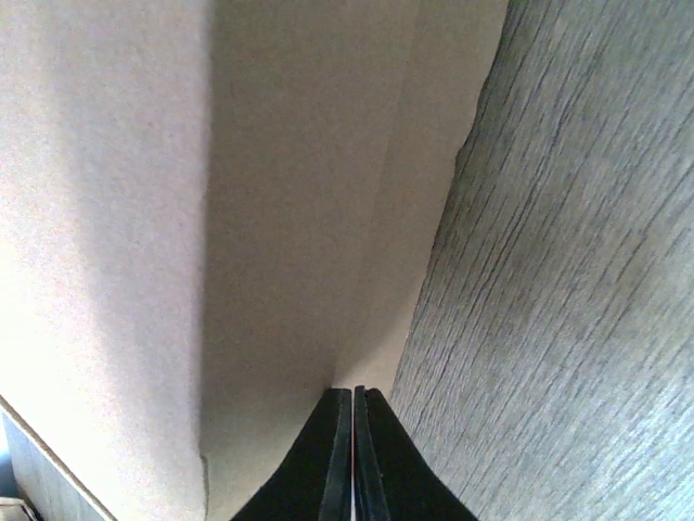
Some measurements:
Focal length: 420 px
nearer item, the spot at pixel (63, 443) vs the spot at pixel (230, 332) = spot at pixel (230, 332)
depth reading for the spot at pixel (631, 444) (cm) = 9.2
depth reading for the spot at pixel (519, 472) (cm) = 11.0
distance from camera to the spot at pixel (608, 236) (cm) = 8.4
